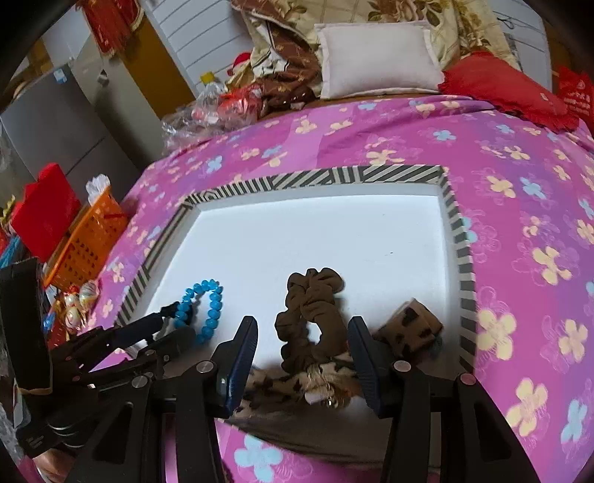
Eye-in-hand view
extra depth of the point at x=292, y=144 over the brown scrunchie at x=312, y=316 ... 24 centimetres
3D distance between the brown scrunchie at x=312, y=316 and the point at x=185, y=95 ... 132 centimetres
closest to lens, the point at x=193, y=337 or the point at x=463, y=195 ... The point at x=193, y=337
